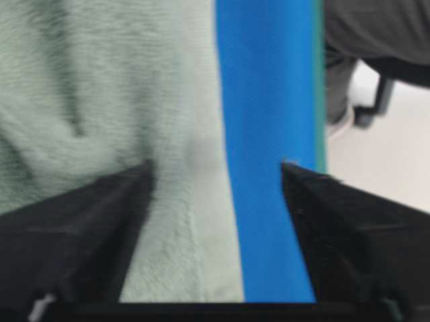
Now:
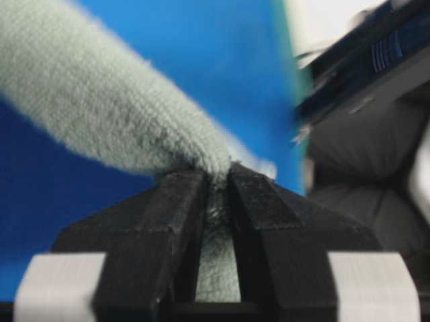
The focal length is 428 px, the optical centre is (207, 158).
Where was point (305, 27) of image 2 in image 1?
out of view
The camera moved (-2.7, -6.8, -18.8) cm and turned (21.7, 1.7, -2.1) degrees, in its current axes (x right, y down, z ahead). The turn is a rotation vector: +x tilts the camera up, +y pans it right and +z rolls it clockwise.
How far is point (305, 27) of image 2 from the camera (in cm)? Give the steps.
Match in image 1: out of view, so can't triangulate
Depth by eye: about 43.3 cm
